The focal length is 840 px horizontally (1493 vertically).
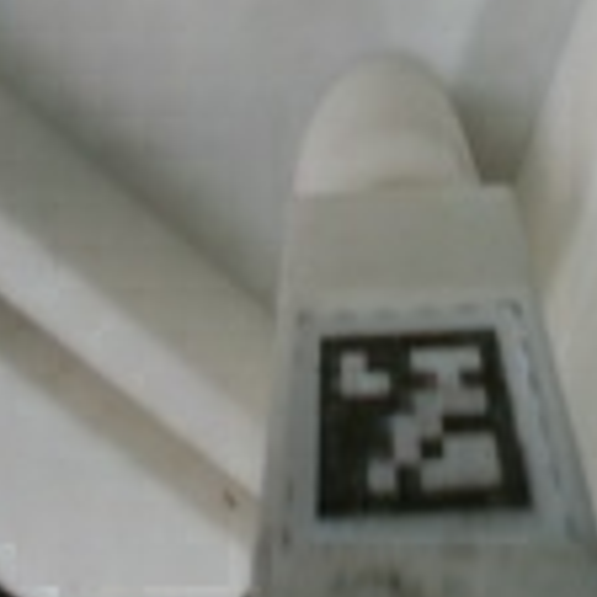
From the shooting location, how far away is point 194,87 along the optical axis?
14.4 cm

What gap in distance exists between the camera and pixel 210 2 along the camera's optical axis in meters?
0.141

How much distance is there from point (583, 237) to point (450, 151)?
21 mm

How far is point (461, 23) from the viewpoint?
14.2 centimetres

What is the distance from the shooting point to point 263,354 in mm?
143

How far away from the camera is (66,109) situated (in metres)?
0.144

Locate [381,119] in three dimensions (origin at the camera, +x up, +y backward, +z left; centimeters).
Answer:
(1.5, -12.6, -1.2)

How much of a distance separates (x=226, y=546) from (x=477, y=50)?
0.207 ft

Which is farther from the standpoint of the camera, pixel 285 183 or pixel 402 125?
pixel 285 183

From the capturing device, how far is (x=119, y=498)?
0.132 m

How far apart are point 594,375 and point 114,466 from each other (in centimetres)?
7.4

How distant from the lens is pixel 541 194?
0.448 ft

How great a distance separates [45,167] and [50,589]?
0.037 m

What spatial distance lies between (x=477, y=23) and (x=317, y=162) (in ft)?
0.106

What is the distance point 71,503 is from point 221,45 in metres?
0.048

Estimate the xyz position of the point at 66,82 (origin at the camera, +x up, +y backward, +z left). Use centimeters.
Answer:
(2.0, -14.3, 3.8)

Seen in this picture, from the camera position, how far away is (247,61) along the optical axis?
0.143m

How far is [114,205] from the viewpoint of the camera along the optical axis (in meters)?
0.143

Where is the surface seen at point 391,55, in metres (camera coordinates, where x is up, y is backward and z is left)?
(0.024, -0.143, -0.016)
